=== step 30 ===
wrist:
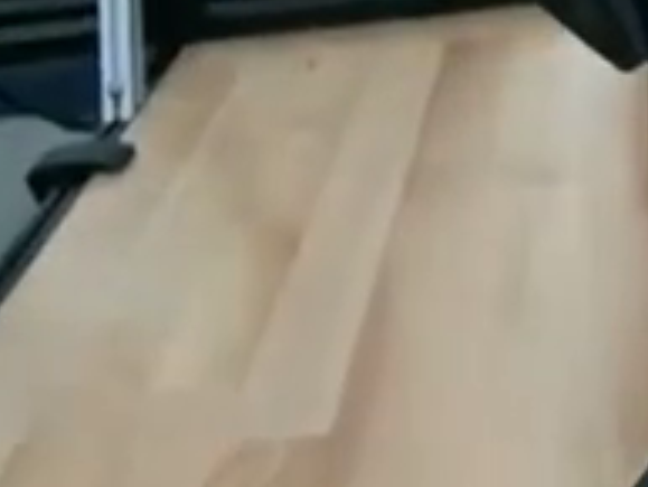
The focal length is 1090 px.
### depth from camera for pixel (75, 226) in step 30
about 25.6 inches

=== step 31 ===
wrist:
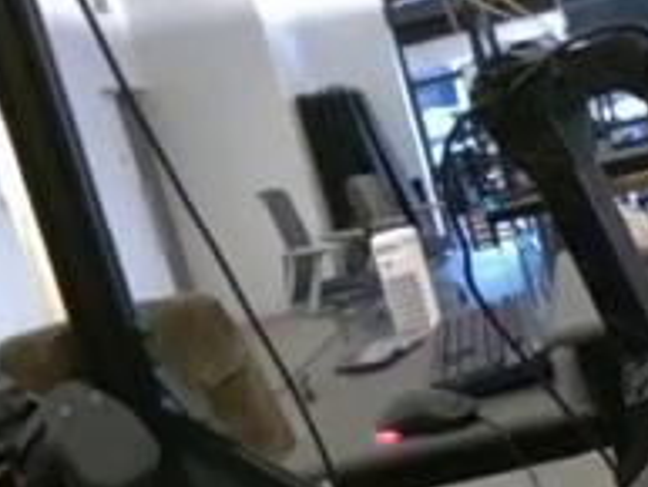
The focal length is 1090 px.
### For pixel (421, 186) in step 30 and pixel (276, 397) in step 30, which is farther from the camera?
pixel (421, 186) in step 30

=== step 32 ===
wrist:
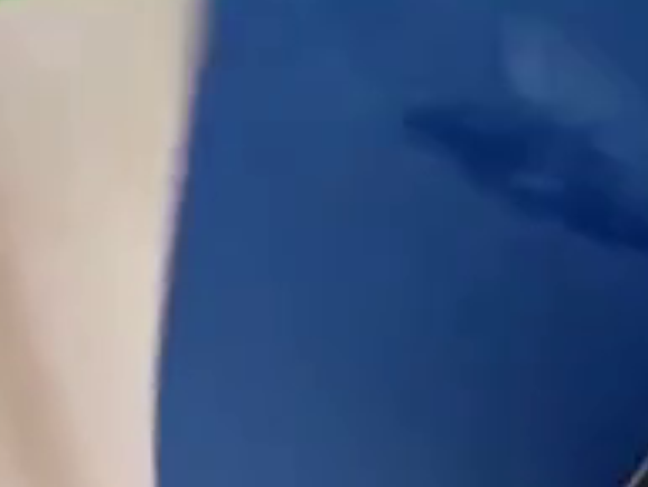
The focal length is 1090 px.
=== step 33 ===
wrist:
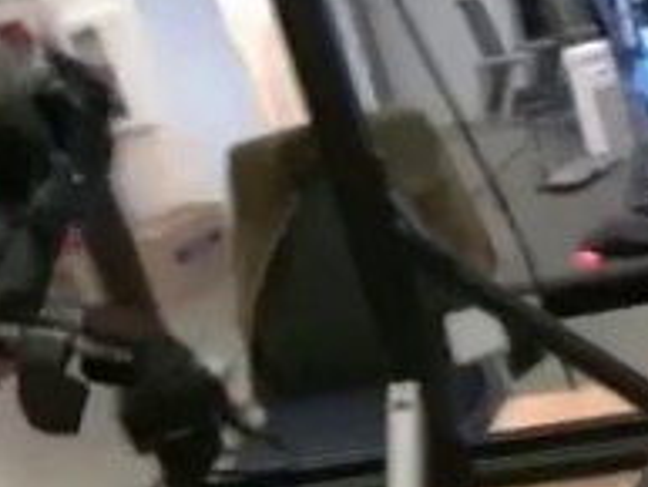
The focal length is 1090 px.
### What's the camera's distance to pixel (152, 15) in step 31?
about 241.5 inches

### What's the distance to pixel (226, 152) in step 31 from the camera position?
about 240.5 inches

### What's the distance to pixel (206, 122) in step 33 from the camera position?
about 242.3 inches

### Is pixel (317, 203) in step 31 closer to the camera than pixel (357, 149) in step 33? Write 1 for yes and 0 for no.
0

